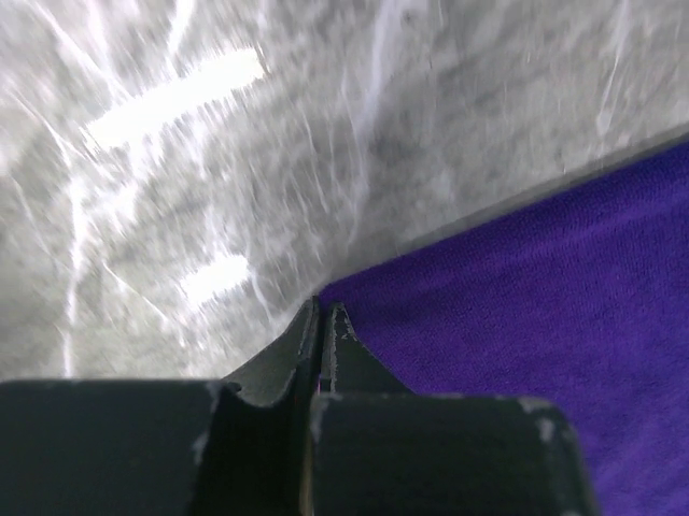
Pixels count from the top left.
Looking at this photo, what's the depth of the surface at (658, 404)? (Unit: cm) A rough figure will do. Close to 18cm.
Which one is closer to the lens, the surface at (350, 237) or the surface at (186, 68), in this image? The surface at (186, 68) is the nearer one.
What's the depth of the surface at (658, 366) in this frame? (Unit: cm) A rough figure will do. That's 17cm.
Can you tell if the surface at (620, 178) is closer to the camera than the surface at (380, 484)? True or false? False
